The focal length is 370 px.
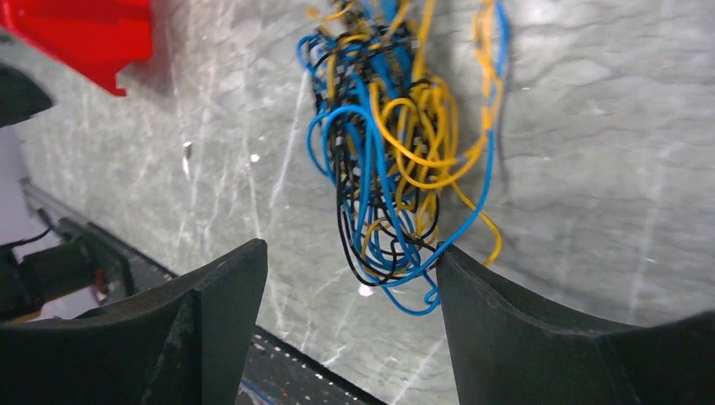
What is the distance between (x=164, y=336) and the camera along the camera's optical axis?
73mm

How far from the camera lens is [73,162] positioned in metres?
0.443

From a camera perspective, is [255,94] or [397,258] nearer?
[397,258]

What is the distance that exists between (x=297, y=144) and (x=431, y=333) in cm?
12.3

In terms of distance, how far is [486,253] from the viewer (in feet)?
0.508

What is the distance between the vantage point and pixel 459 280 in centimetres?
11.0

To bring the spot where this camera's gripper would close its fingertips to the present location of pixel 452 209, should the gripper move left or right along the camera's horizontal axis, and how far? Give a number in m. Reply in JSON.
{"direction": "right", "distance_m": 0.044}

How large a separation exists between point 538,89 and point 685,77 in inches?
1.54

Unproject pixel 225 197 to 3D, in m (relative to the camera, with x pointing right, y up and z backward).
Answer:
(-0.100, 0.002, -0.262)

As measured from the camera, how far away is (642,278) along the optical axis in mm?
123

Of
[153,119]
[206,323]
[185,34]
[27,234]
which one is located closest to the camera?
[206,323]

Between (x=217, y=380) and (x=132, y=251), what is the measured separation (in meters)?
0.375

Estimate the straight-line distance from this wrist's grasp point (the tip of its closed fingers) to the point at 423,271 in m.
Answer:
0.033

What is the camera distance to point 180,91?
26.2cm

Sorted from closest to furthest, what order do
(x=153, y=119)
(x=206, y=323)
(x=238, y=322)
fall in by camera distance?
1. (x=206, y=323)
2. (x=238, y=322)
3. (x=153, y=119)

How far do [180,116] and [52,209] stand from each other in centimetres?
45.3

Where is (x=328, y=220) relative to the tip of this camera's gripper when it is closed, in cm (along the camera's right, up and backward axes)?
(-1.4, 0.8, -5.7)

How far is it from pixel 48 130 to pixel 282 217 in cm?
44.4

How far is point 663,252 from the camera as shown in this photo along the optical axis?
11.8cm

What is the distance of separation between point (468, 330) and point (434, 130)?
7.5cm

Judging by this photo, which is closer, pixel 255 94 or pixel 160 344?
pixel 160 344

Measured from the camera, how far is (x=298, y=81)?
0.192 m

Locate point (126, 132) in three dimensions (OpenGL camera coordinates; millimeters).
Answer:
(-217, 63, -332)

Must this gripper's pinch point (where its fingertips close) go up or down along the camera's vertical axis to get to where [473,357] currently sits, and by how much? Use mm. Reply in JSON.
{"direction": "down", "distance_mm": 23}

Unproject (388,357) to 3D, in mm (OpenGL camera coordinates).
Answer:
(14, -89, -207)

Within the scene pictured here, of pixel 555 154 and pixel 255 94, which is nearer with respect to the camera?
pixel 555 154

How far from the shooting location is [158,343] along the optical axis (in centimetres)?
7.1
